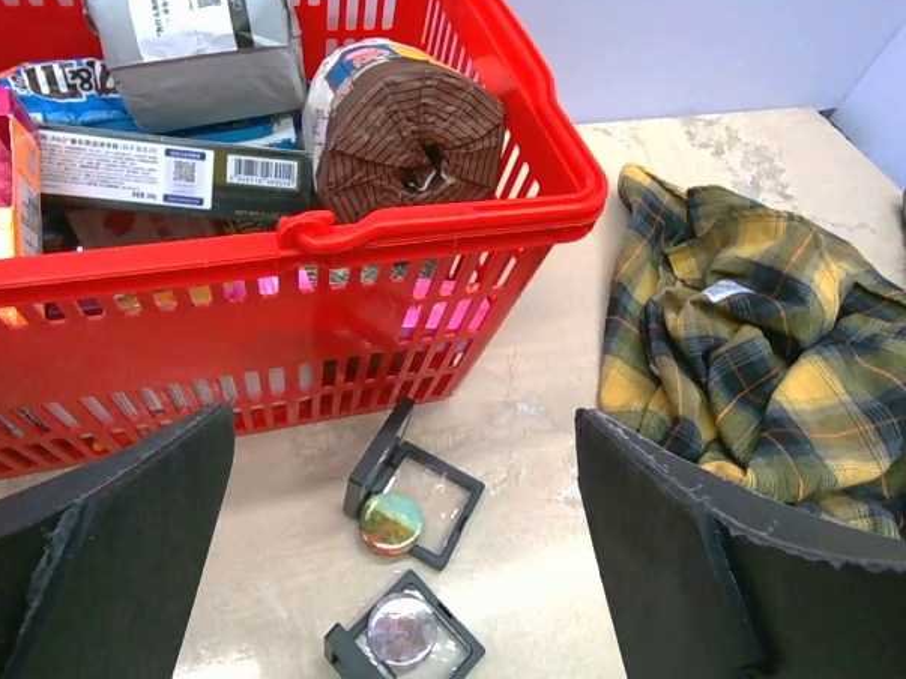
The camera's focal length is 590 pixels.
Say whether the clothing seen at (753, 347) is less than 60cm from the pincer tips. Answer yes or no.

yes

